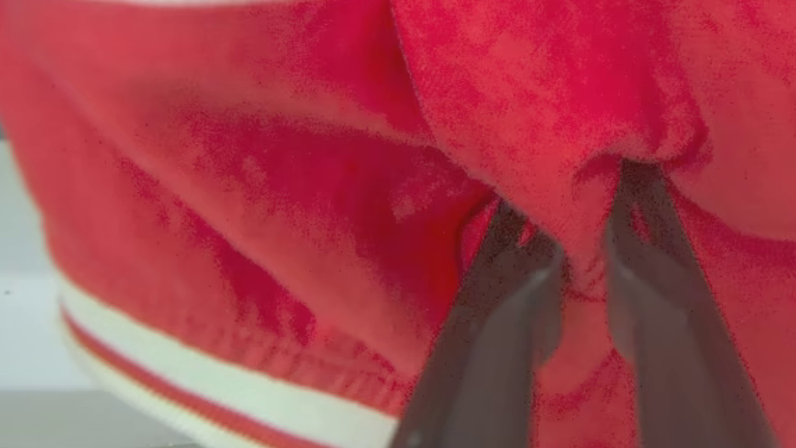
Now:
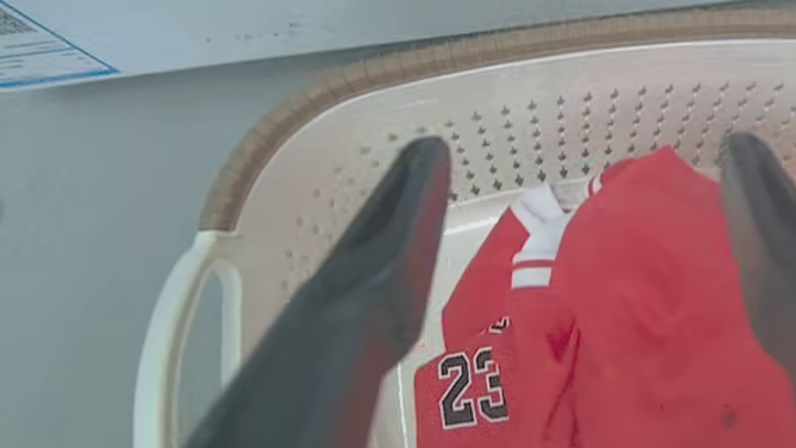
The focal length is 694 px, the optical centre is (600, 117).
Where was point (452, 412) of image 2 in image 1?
out of view
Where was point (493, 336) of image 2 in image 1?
out of view
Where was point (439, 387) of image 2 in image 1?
out of view
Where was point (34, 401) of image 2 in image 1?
out of view
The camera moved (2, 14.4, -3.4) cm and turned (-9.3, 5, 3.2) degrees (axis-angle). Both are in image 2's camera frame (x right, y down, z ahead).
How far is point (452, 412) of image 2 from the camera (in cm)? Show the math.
In image 1: out of view, so can't triangulate
Depth by eye ≈ 32.2 cm
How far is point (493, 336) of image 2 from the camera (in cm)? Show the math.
In image 1: out of view, so can't triangulate
Depth by eye ≈ 32.6 cm
